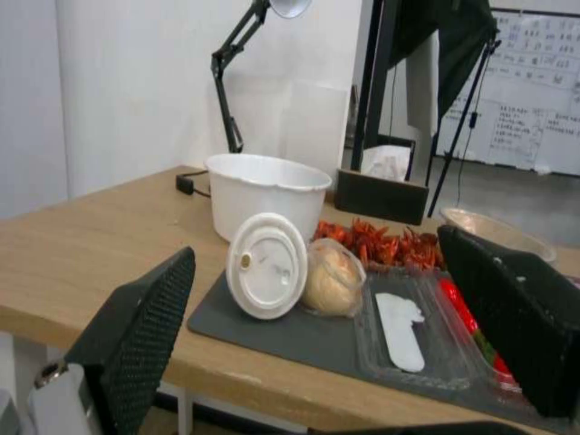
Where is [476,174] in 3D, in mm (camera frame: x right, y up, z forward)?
(1726, 341, 2755)

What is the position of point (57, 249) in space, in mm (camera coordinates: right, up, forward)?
(-306, -25, 376)

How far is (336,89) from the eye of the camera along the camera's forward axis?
29.40 inches

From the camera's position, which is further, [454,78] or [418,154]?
[418,154]

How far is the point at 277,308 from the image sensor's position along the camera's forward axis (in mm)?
307

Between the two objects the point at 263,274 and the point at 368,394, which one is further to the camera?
the point at 263,274

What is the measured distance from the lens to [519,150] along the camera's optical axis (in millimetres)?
2427

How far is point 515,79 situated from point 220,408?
2.74 m

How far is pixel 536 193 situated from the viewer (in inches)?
107.08

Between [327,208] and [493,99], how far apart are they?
233.7cm

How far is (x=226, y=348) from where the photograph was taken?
0.899 ft

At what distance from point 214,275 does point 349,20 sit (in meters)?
0.64

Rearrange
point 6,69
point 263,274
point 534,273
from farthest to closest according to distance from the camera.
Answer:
point 6,69
point 263,274
point 534,273

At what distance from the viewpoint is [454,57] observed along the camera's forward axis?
4.048ft

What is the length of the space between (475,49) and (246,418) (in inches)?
58.50

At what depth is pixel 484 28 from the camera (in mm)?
1285

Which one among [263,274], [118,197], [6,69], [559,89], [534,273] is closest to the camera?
[534,273]

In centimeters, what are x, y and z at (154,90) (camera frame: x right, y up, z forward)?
(-41.1, 29.7, 87.2)

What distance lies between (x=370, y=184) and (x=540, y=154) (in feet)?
8.33

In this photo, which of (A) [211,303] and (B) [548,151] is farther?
(B) [548,151]

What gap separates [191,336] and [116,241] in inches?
8.65

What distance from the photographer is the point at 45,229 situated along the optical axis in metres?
0.42

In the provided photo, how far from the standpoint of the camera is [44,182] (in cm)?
86.0
